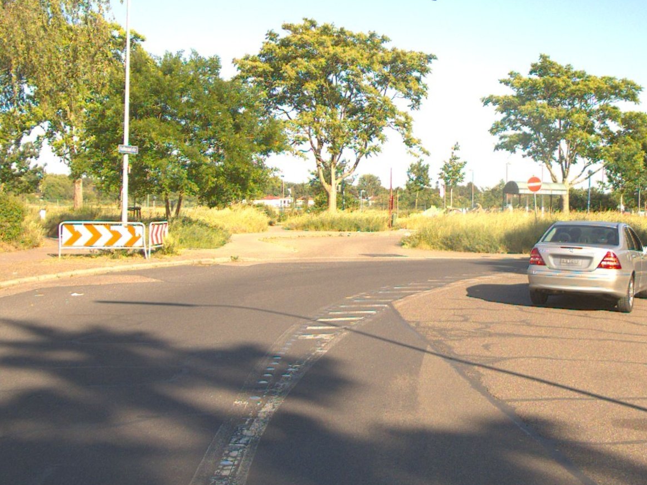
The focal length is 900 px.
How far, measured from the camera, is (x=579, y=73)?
207 feet

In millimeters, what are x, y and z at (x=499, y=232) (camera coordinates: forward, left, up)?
(33693, -6632, 350)

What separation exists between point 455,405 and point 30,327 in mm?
6644

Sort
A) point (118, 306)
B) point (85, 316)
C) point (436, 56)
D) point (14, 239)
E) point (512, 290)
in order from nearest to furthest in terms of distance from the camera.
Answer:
1. point (85, 316)
2. point (118, 306)
3. point (512, 290)
4. point (14, 239)
5. point (436, 56)

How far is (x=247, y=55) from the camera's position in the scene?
54246 millimetres

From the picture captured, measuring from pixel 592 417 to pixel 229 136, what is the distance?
2455cm

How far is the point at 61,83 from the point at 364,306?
1741 centimetres

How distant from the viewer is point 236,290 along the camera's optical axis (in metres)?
16.1

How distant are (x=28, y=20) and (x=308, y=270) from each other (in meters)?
9.79

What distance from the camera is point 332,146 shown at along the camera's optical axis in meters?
49.9

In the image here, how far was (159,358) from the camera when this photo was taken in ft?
30.3

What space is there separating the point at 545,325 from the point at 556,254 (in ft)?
6.76

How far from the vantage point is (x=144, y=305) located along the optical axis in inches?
546

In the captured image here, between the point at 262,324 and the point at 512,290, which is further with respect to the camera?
the point at 512,290

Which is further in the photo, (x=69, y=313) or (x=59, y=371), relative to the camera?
(x=69, y=313)

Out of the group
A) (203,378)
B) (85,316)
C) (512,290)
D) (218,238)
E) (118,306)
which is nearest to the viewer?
(203,378)

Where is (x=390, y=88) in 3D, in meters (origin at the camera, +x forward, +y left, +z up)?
(52.09, -3.92, 8.57)

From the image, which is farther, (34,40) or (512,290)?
(34,40)

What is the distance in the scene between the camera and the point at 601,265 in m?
13.8

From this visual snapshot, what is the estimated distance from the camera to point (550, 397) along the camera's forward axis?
7.46m

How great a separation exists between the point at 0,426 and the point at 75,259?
55.4ft

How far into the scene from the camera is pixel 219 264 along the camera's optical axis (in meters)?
23.4

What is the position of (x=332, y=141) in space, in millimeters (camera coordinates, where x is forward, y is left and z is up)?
(54906, -573, 5919)
